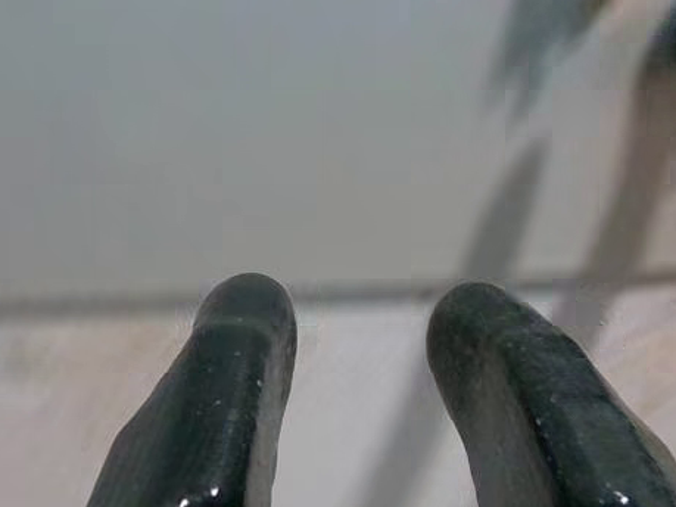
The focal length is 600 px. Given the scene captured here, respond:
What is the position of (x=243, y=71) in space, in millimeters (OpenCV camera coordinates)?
(-26, -49, 161)

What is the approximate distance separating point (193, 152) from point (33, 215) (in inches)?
1.87

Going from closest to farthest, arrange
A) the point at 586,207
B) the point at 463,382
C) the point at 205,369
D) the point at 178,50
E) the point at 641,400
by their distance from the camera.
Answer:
the point at 205,369, the point at 463,382, the point at 178,50, the point at 586,207, the point at 641,400

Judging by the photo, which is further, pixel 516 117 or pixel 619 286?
pixel 619 286

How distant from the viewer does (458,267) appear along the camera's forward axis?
21.5cm

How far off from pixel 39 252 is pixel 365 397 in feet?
0.42

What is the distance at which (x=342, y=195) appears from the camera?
188mm

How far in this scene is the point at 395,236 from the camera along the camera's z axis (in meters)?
0.20

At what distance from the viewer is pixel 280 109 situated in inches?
6.67

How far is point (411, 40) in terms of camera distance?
17.1 centimetres

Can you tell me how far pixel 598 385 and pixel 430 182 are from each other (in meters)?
0.13

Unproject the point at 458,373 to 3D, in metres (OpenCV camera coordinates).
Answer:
(0.018, 0.018, 0.090)

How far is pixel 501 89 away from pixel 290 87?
0.07 m

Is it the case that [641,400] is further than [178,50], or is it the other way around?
[641,400]

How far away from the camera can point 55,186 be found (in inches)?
6.36

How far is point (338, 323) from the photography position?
212 mm

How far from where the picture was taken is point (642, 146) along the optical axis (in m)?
0.21

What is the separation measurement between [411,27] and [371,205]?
5.5 cm

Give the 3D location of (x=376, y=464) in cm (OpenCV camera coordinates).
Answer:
(1.6, 8.8, 25.1)

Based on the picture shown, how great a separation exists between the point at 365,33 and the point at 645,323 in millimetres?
179

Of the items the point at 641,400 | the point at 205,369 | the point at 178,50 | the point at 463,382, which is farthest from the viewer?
the point at 641,400

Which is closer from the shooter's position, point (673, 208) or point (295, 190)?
point (295, 190)

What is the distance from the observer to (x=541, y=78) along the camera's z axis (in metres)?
0.19
